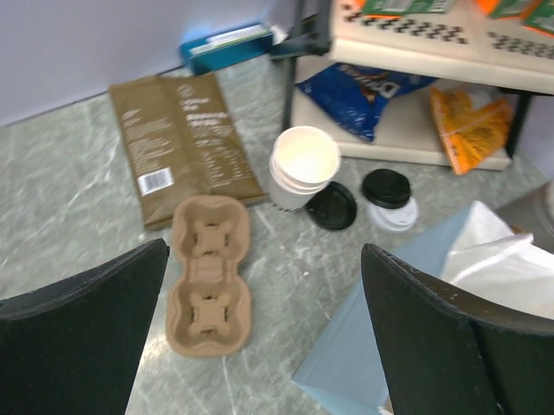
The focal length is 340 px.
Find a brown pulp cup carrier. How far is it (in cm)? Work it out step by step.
Location: (209, 302)
Endpoints: (208, 195), (208, 355)
Apparent size = 355 - 195 = 160 px
Real size ≈ 21.3 cm
Depth = focal length * real size / apparent size = 340 * 21.3 / 160 = 45.3 cm
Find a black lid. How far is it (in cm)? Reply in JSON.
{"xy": [331, 207], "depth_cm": 58.2}
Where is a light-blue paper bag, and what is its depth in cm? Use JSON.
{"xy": [341, 373], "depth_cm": 33.5}
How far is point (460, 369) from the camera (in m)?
0.069
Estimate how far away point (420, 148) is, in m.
0.650
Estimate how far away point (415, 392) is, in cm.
9.1
